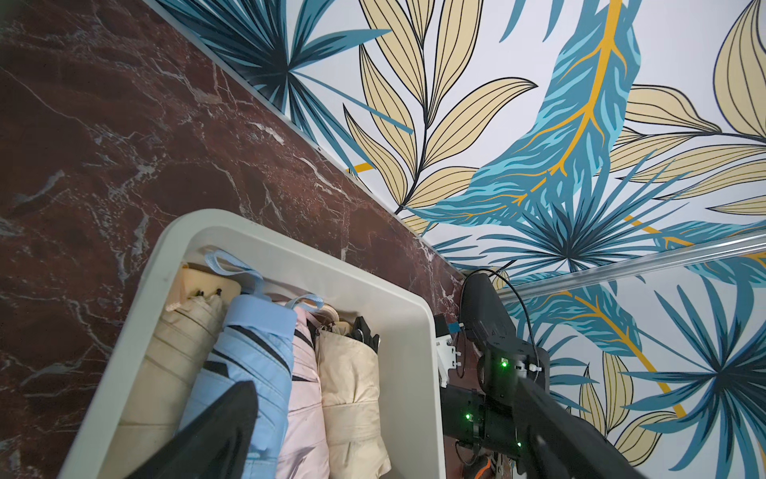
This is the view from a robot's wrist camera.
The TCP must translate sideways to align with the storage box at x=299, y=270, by eight centimetres left.
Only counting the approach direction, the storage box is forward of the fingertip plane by fifteen centimetres.
